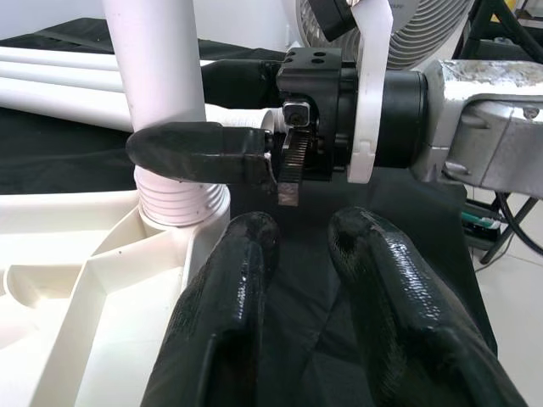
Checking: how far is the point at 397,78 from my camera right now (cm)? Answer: 14.4
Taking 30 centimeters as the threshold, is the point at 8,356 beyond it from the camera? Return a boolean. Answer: False
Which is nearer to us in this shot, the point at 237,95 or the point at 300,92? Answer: point at 300,92
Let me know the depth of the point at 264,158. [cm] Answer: 12.3
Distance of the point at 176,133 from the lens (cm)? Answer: 13.0
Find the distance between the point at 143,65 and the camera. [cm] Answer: 12.5
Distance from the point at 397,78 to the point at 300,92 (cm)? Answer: 4.1
